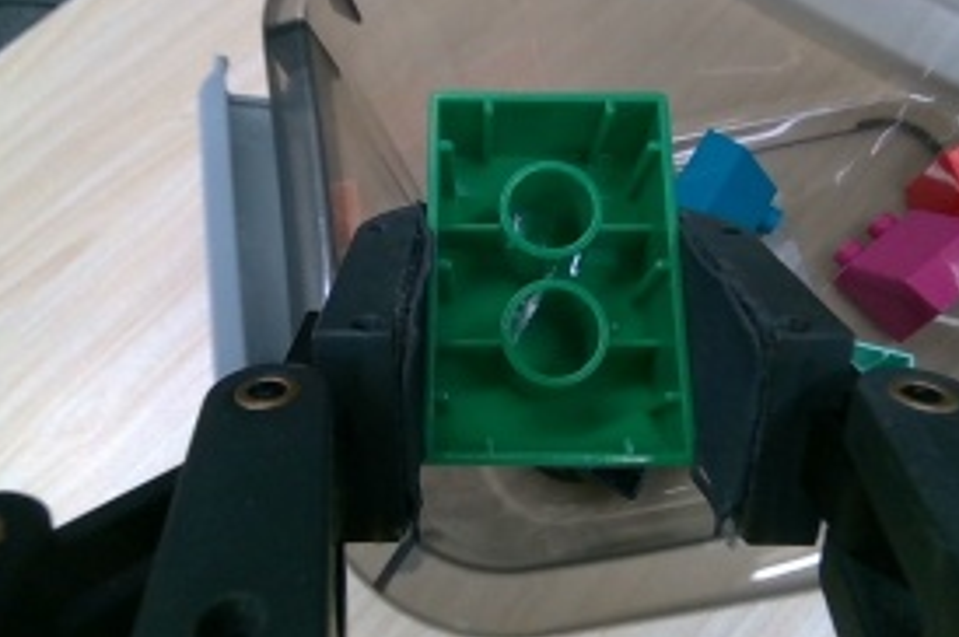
Can the hand, opened 6 centimetres, get around the magenta block?
=> yes
Give me the range from the camera to the magenta block. (Unit: centimeters) Answer in a sentence.
=> It's roughly 22.6 centimetres from the lens.
